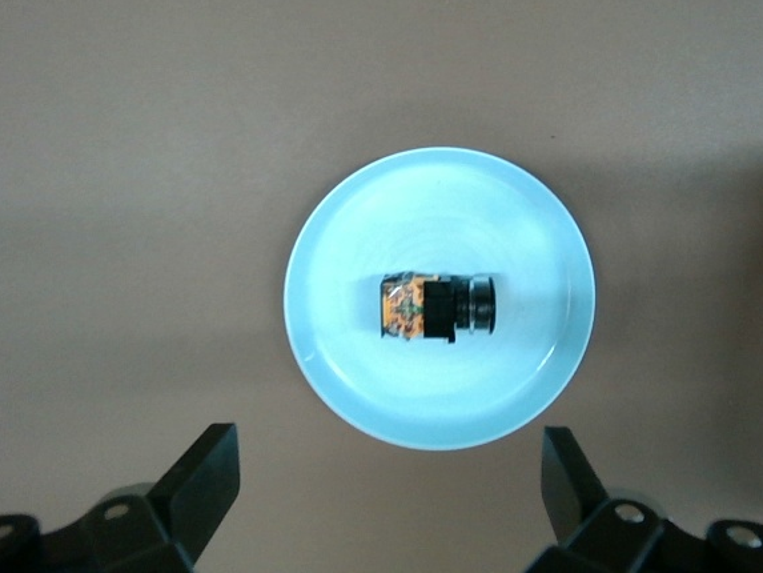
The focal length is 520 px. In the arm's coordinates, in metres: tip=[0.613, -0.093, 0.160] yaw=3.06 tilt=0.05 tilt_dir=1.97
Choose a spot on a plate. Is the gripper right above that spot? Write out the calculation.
Plate: pixel (392, 205)
Going straight down, the gripper lands at: (399, 335)
Offset right in the picture ≈ -0.003 m
Offset up in the picture ≈ 0.075 m
Picture right, in the arm's axes = (cos(yaw), sin(yaw)) = (cos(3.06), sin(3.06)) = (-0.997, 0.082)
Picture up, in the arm's axes = (-sin(yaw), cos(yaw)) = (-0.082, -0.997)
Move = offset right · picture right + offset up · picture up = -0.003 · (-0.997, 0.082) + 0.075 · (-0.082, -0.997) = (-0.003, -0.075) m
New position = tip + move = (0.613, -0.093) + (-0.003, -0.075) = (0.610, -0.168) m
Length of the move = √((-0.003)² + (-0.075)²) = 0.075 m
Lined up (within 0.02 m)? 0.075 ≥ 0.02, so no
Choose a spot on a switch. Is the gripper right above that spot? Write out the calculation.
Switch: pixel (437, 308)
Going straight down, the gripper lands at: (399, 335)
Offset right in the picture ≈ 0.022 m
Offset up in the picture ≈ 0.017 m
Picture right, in the arm's axes = (cos(yaw), sin(yaw)) = (cos(3.06), sin(3.06)) = (-0.997, 0.082)
Picture up, in the arm's axes = (-sin(yaw), cos(yaw)) = (-0.082, -0.997)
Move = offset right · picture right + offset up · picture up = 0.022 · (-0.997, 0.082) + 0.017 · (-0.082, -0.997) = (-0.023, -0.015) m
New position = tip + move = (0.613, -0.093) + (-0.023, -0.015) = (0.590, -0.108) m
Length of the move = √((-0.023)² + (-0.015)²) = 0.027 m
Lined up (within 0.02 m)? 0.027 ≥ 0.02, so no
